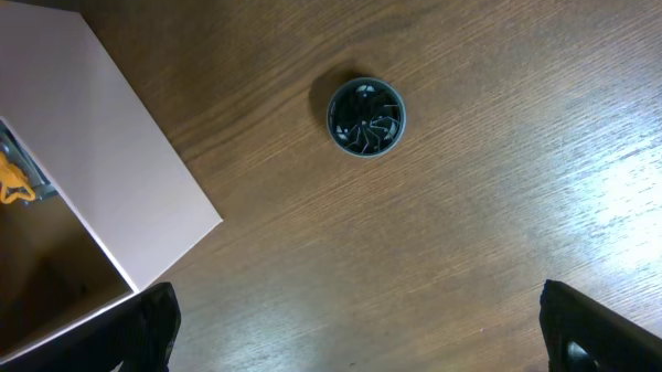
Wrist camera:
**Quick check: fingertips to the yellow toy at pixel column 18, row 178, along the approach axis, how far? In cm, please.**
About 12.6 centimetres along the axis.

**How far does the yellow toy at pixel column 18, row 178 sit to either side of the jaws? In cm, please.**
Just about 20.7 centimetres to the left.

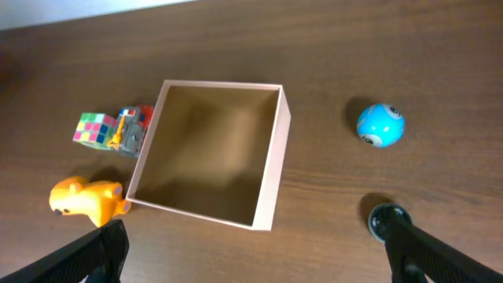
**Quick check: fingertips to the blue ball at pixel column 381, row 120, along the approach axis, how far? In cm, please.**
About 24.3 centimetres along the axis.

**How far does the yellow toy at pixel column 79, row 196 sit to either side of the jaws? In cm, please.**
Just about 28.1 centimetres to the left.

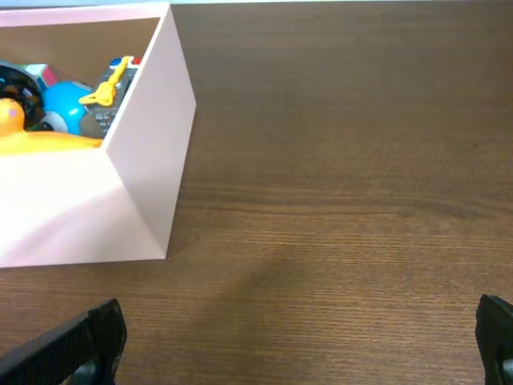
**Quick check: fingertips to the yellow toy at pixel column 0, row 139, along the approach axis, how far? In cm, please.**
About 15.4 centimetres along the axis.

**How far does the yellow toy at pixel column 0, row 139 sit to either side of the jaws? In cm, please.**
Just about 19.9 centimetres to the left.

